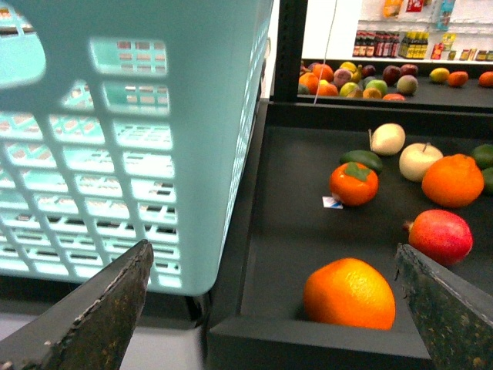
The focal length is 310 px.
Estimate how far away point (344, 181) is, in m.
0.553
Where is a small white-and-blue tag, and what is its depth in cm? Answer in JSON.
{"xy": [329, 202], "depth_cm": 58.7}
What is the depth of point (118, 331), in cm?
8.0
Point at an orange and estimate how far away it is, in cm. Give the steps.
Location: (348, 293)
Endpoints: (305, 286), (394, 296)
Size in the image = √((394 − 305)² + (296 − 286)²) = 90 px
Physical size ≈ 8.7 cm
Distance = focal length × physical size / size in the image = 310 × 8.7 / 90 = 30.0 cm
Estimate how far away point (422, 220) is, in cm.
43.3
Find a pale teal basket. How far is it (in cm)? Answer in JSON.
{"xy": [148, 150], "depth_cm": 14.9}
